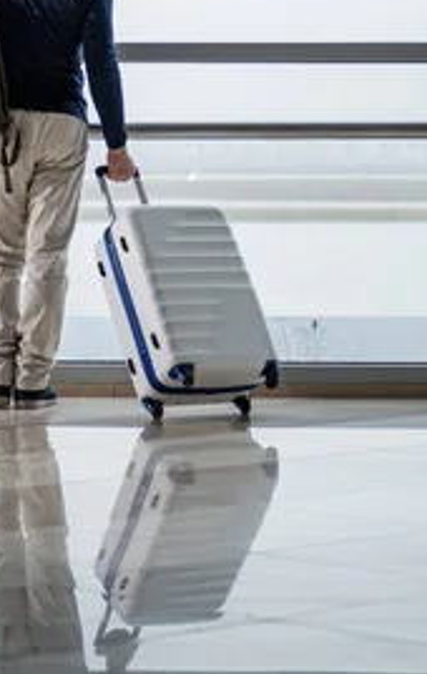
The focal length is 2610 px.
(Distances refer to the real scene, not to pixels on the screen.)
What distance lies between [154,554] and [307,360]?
4.05 m

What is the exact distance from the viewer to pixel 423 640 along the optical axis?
389 cm

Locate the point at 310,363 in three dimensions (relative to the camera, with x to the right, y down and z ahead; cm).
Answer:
(33, 9, 883)

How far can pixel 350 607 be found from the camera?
4.19m

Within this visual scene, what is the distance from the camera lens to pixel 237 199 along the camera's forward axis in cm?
931

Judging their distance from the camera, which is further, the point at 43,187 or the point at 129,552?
the point at 43,187

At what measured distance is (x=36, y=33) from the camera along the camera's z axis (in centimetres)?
810

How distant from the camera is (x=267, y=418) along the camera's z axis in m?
7.99

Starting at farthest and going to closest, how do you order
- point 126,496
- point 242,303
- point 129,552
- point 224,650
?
point 242,303 > point 126,496 > point 129,552 > point 224,650

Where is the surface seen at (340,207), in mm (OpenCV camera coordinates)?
(453, -462, 9311)

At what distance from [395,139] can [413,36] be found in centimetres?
59

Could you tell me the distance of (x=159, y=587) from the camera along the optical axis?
4420 millimetres

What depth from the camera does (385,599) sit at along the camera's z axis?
14.0ft

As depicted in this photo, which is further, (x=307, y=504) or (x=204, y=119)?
(x=204, y=119)

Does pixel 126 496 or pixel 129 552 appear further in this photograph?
pixel 126 496

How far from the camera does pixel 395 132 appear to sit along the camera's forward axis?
28.5 feet

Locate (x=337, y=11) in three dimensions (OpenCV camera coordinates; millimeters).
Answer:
(440, -1150, 9195)

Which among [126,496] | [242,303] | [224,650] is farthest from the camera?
[242,303]

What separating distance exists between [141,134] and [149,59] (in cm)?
32

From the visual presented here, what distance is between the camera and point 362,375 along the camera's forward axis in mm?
8827

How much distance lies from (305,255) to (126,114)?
2.70 ft

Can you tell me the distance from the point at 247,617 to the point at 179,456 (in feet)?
8.83

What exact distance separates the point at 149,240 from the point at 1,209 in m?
0.51
